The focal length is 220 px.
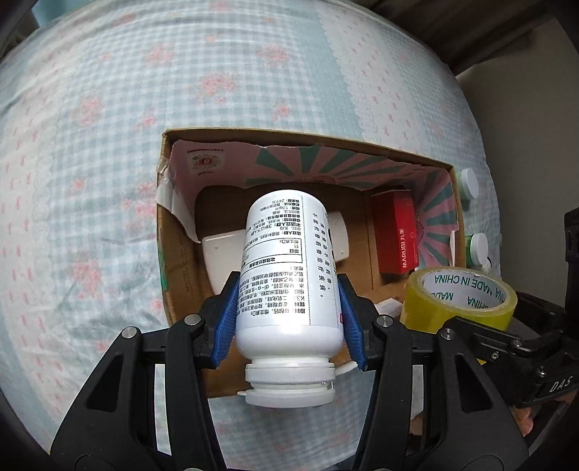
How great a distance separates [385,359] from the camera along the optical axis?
5.7 cm

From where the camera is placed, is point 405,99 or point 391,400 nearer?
point 391,400

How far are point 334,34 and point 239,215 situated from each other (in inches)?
15.31

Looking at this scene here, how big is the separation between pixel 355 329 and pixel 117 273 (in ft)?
0.72

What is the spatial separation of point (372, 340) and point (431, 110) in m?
0.52

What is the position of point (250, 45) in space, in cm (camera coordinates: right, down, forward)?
(-5.6, -25.6, 24.5)

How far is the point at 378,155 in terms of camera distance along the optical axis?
0.593 feet

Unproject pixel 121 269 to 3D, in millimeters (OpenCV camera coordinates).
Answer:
(-168, 47, 173)

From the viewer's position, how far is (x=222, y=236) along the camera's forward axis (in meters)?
0.19

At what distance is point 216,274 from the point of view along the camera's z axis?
187 mm

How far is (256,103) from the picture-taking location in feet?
0.79

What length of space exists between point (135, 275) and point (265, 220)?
167 mm

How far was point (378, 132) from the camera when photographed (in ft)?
1.00

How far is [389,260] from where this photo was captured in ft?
0.85

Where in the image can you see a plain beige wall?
[524,109]

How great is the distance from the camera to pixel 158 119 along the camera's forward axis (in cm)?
19.8

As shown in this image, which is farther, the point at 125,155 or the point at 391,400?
the point at 125,155

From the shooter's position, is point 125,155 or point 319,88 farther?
point 319,88
